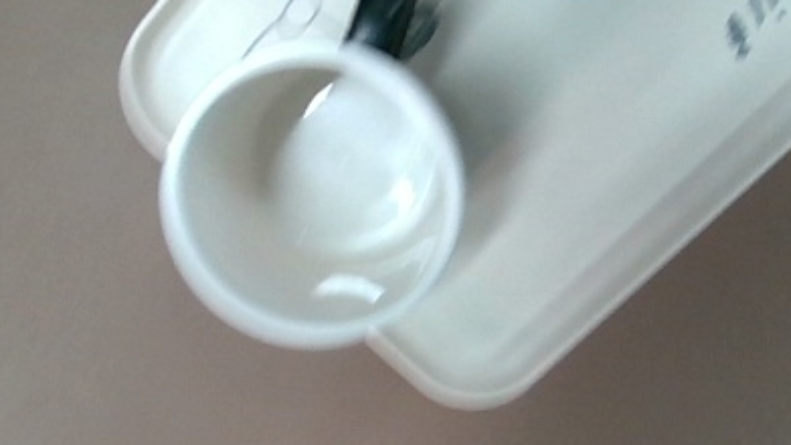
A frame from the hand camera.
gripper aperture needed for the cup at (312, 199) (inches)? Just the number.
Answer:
4.2
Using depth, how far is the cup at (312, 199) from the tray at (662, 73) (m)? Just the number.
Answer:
0.151
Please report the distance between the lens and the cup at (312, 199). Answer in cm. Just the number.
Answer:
32.6
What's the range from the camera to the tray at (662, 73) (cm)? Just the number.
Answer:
31.5
